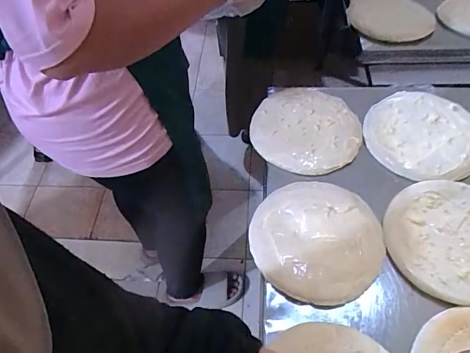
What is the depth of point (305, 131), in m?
0.722
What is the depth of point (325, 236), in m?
0.594
